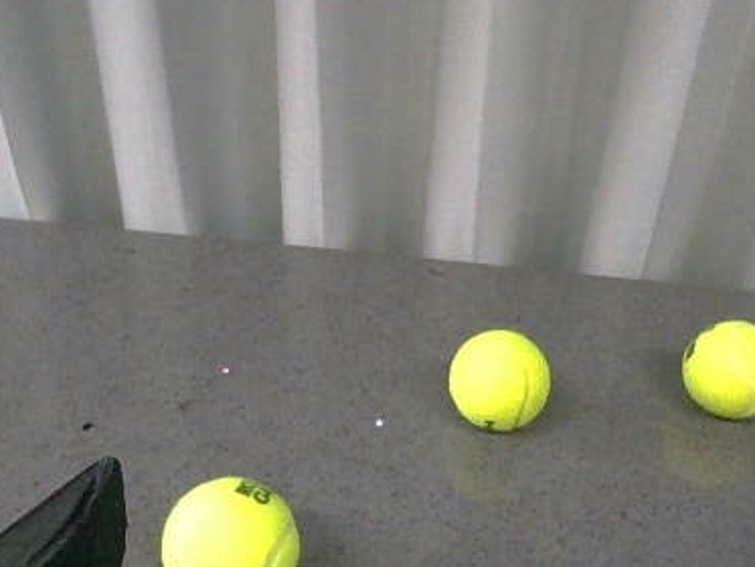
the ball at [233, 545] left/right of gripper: left
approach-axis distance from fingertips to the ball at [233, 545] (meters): 0.196
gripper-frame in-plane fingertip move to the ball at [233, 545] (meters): 0.073 left, then 0.208 down
